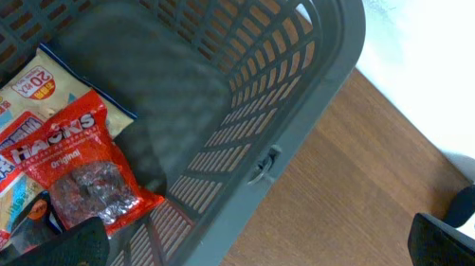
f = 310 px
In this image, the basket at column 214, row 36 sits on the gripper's left.
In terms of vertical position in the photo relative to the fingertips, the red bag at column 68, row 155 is further up.
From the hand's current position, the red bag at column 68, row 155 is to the left.
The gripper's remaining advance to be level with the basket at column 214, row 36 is 12.7 in.
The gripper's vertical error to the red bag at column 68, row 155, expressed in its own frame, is 4.2 in down.
